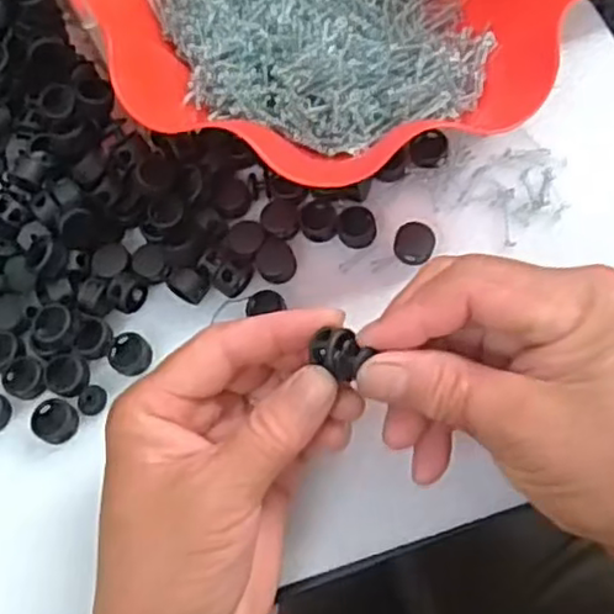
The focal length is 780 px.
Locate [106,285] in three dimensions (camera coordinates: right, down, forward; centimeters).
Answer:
(-8.5, -1.0, 33.6)

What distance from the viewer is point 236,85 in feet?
1.138

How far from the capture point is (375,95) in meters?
0.344

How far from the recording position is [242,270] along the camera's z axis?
0.337 metres

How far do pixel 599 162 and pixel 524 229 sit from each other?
0.048 meters

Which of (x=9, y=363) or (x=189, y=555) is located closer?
(x=189, y=555)

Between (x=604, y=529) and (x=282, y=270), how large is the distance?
6.48 inches

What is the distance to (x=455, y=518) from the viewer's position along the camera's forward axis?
1.020 feet

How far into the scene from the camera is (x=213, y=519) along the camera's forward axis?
9.73 inches

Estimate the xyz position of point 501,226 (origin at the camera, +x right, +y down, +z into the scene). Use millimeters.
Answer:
(84, -35, 337)

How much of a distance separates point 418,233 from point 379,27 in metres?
0.108

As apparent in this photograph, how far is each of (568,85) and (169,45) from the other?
190 mm

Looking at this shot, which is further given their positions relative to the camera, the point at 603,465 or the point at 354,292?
the point at 354,292

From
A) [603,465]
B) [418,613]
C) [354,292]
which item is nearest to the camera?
[603,465]

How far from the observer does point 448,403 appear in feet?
0.804

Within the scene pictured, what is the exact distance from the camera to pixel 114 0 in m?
0.351

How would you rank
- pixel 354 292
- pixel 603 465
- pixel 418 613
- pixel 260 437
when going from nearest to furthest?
pixel 603 465 < pixel 260 437 < pixel 354 292 < pixel 418 613

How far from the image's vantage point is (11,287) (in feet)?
1.156

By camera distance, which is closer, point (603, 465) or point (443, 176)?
point (603, 465)

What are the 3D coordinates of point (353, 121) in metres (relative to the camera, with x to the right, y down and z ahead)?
(0.021, -0.082, 0.341)

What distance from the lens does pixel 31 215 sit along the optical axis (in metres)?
0.347

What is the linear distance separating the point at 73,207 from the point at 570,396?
0.732 feet

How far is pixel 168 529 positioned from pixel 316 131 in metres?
0.178
